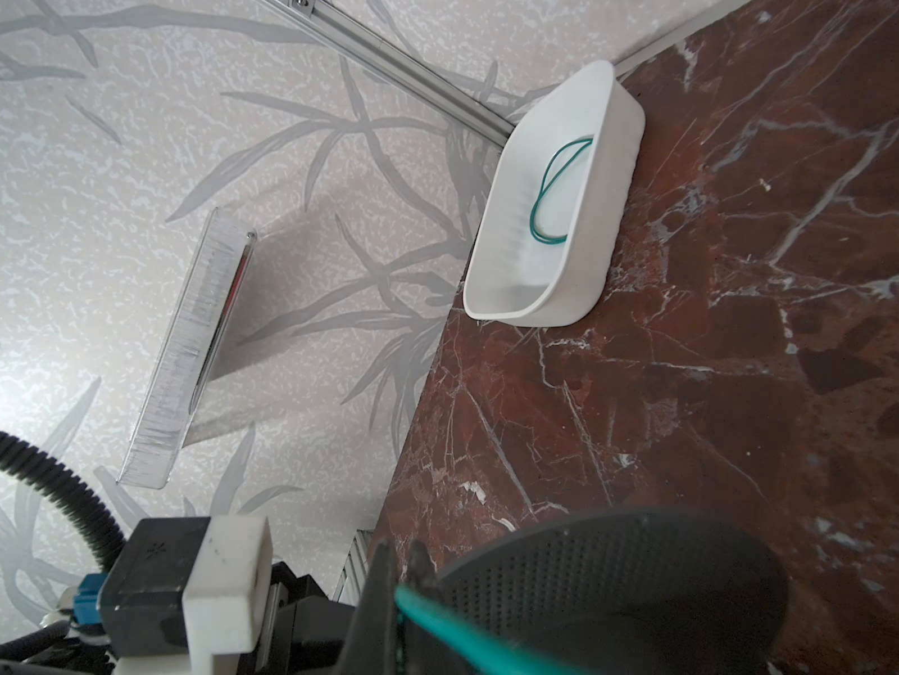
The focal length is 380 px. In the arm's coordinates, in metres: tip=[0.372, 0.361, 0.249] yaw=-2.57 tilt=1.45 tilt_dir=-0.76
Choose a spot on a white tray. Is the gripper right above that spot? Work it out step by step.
White tray: pixel (530, 282)
Going straight down, the gripper lands at: (862, 652)
Offset right in the image ~ -0.064 m
Offset up in the image ~ 0.347 m
Image right, in the arm's axes = (cos(yaw), sin(yaw)) = (cos(-2.57), sin(-2.57)) = (-0.841, -0.541)
Image up, in the arm's axes = (-sin(yaw), cos(yaw)) = (0.541, -0.841)
Move = offset right * image right + offset up * image up = -0.064 * (-0.841, -0.541) + 0.347 * (0.541, -0.841) = (0.242, -0.257) m
Target = tip + move = (0.372, 0.361) + (0.242, -0.257) = (0.614, 0.104) m
Distance to move = sqrt(0.242**2 + (-0.257)**2) = 0.353 m
Lined up (within 0.02 m)? 0.353 >= 0.02, so no
